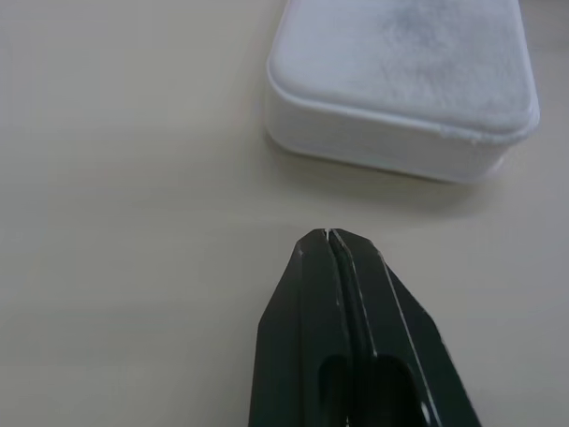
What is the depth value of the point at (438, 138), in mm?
108
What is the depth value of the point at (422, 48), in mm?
115
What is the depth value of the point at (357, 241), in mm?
80
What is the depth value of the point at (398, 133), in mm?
110
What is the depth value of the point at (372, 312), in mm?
60
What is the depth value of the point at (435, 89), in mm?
107
